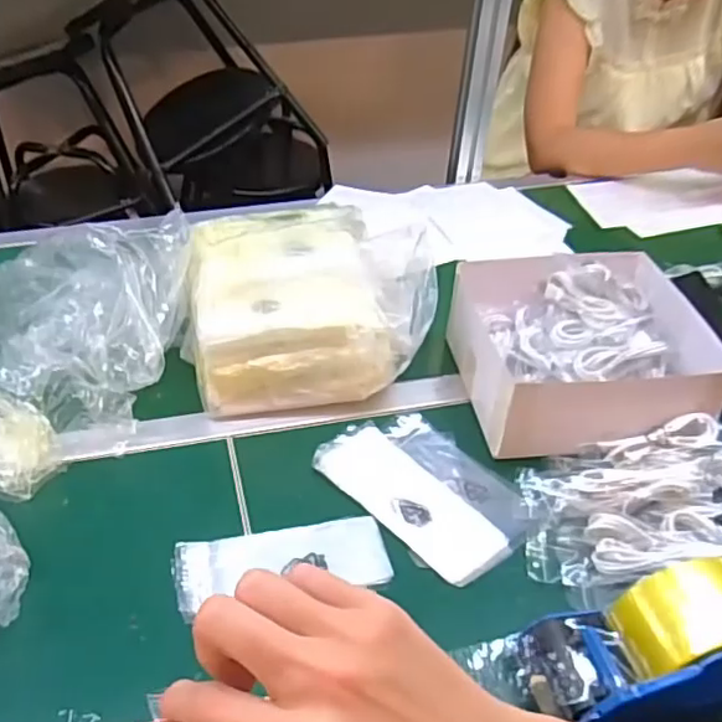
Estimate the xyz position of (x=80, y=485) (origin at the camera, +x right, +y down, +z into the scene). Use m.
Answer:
(-0.262, 0.116, 0.624)

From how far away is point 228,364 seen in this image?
668mm

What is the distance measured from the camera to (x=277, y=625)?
23.5 centimetres

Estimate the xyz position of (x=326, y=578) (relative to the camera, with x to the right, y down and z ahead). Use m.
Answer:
(-0.013, 0.084, 0.262)

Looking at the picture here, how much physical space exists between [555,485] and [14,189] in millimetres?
1450

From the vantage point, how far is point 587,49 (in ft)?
4.113

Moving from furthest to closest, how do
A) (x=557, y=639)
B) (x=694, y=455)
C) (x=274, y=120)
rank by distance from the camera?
(x=274, y=120), (x=694, y=455), (x=557, y=639)

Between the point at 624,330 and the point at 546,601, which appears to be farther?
the point at 624,330

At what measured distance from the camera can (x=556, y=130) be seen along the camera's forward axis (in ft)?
3.965

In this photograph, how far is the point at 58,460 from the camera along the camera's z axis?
63.4 cm

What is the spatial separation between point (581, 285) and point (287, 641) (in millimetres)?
597

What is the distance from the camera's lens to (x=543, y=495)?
0.627 meters

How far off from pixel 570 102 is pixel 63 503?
3.376ft

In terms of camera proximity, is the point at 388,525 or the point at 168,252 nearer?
the point at 388,525

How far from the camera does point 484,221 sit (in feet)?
3.454

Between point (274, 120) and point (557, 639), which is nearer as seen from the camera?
point (557, 639)

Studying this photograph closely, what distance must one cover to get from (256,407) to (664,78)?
40.63 inches

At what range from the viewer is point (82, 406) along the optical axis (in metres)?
0.658

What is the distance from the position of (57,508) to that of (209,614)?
0.433m

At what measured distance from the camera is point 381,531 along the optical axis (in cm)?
59.5

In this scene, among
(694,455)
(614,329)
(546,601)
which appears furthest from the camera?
(614,329)

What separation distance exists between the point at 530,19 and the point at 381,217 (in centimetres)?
54.1

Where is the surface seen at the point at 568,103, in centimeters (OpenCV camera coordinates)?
(32.8, -40.7, 124.6)
